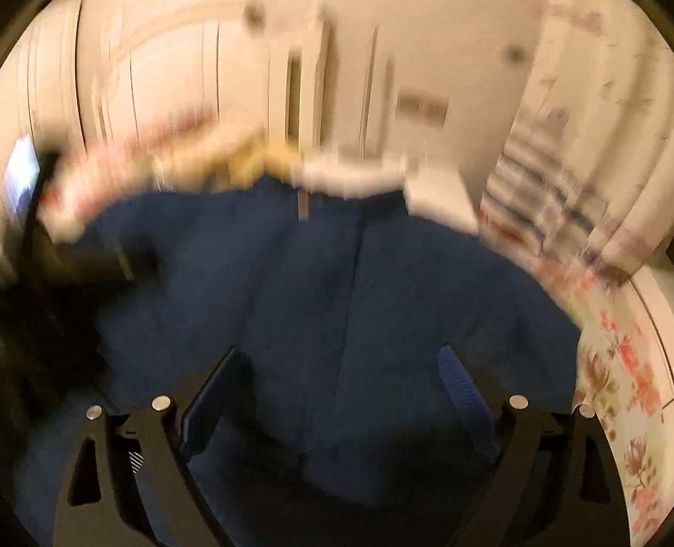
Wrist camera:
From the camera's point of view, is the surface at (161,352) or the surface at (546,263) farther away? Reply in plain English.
The surface at (546,263) is further.
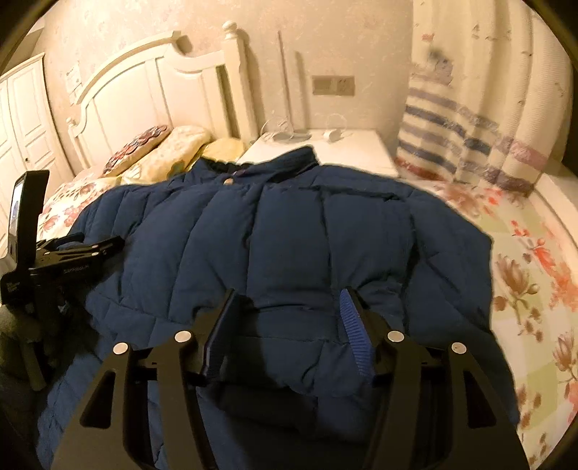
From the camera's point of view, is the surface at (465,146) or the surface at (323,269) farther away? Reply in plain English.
The surface at (465,146) is further.
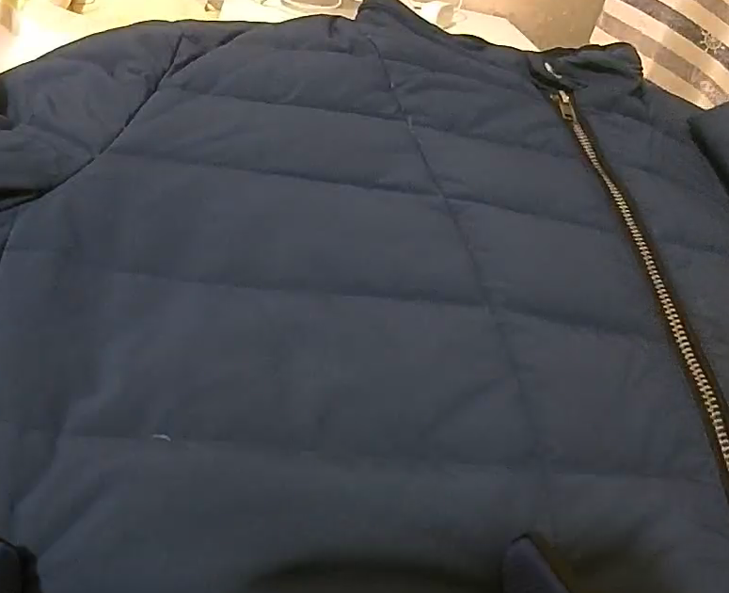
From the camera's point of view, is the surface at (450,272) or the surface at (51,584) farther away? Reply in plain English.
The surface at (450,272) is further.
